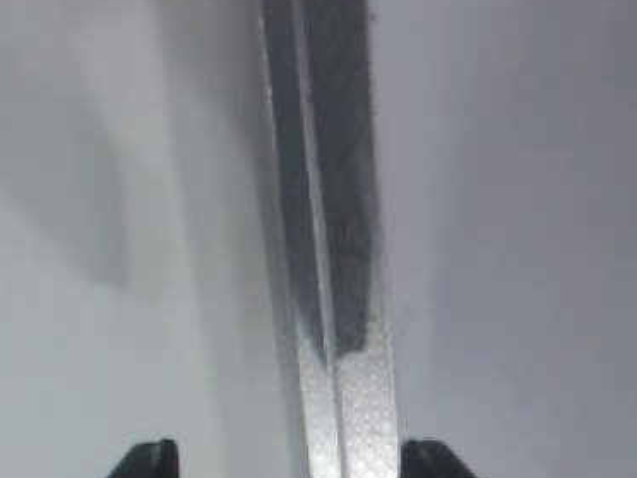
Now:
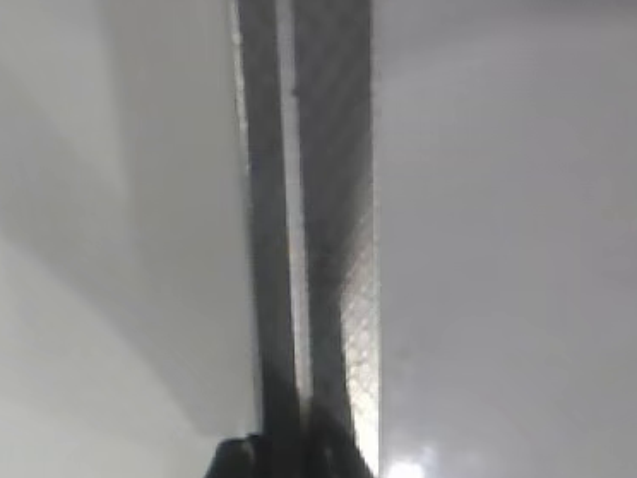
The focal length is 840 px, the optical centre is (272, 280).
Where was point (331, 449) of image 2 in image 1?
on the gripper
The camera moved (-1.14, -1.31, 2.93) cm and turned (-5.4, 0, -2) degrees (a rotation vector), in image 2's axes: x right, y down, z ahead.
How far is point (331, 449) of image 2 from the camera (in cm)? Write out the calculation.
Match in image 1: it moves with the camera, so can't triangulate
Estimated depth ≈ 11.1 cm
